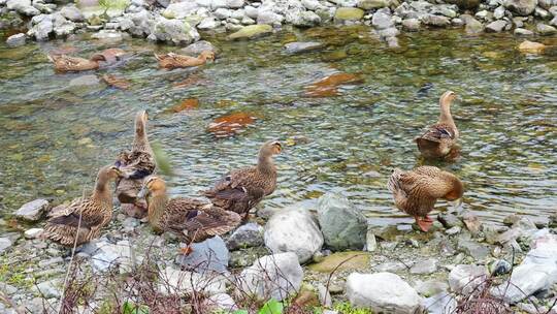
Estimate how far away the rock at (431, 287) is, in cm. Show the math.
Edges: (414, 287), (447, 286)
Physical span ≈ 27.2 cm
Span in the image = √((447 − 414)² + (287 − 286)²) = 33 px
Focal length ≈ 760 px
Depth = focal length × physical span ÷ span in the image = 760 × 27.2 ÷ 33 = 626.4 cm
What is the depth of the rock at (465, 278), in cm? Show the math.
Edges: (447, 278), (485, 278)
Physical span ≈ 31.0 cm
Span in the image = 485 − 447 = 38 px
Depth = focal length × physical span ÷ span in the image = 760 × 31.0 ÷ 38 = 620.0 cm
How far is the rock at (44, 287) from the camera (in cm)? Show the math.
Edges: (31, 289), (61, 286)
Physical span ≈ 25.5 cm
Span in the image = √((61 − 31)² + (289 − 286)²) = 30 px
Depth = focal length × physical span ÷ span in the image = 760 × 25.5 ÷ 30 = 646.0 cm
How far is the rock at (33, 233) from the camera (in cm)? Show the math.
Edges: (23, 234), (43, 231)
Physical span ≈ 19.5 cm
Span in the image = √((43 − 23)² + (234 − 231)²) = 20 px
Depth = focal length × physical span ÷ span in the image = 760 × 19.5 ÷ 20 = 741.0 cm
